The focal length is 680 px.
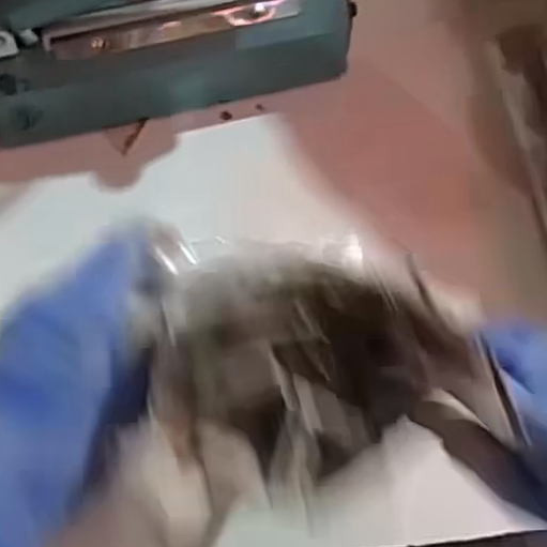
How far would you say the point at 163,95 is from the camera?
1.848ft

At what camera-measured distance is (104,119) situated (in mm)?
564

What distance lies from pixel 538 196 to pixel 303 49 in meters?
0.229

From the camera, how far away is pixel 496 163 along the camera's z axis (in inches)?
23.15

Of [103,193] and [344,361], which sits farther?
[103,193]

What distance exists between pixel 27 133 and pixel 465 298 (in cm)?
38.0

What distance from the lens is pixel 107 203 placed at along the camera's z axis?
0.552 metres

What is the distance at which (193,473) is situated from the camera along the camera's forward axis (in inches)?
8.99

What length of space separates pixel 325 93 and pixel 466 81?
124 millimetres

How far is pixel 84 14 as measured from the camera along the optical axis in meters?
0.502

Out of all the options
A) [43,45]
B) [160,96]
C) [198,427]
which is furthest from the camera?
[160,96]

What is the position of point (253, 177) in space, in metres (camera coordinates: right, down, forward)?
(-0.018, -0.083, 0.578)

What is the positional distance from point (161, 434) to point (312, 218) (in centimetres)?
35.3

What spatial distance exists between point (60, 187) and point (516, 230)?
374 mm

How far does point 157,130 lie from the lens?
0.580 metres

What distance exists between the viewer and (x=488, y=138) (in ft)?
1.953

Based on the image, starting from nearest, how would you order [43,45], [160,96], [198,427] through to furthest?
[198,427], [43,45], [160,96]

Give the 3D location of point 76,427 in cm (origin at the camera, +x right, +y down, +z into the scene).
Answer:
(-7.1, 5.5, 24.0)

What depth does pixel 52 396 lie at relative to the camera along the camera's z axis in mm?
240

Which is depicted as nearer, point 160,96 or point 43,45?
point 43,45

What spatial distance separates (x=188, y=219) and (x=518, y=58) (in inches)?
13.05

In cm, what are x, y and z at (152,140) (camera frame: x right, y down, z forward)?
(-10.5, -11.5, 57.7)

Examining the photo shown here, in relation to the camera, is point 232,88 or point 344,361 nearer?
point 344,361
